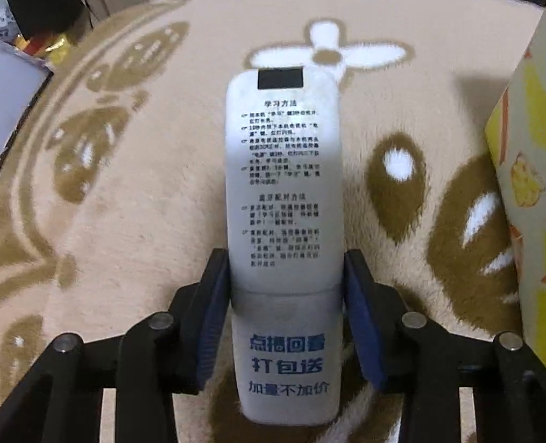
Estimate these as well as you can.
the spot at (179,282) depth from viewpoint: 16.8 cm
the spot at (281,62) depth from viewpoint: 21.6 cm
the spot at (349,285) camera distance: 10.7 cm
the spot at (89,198) depth estimate: 20.4 cm
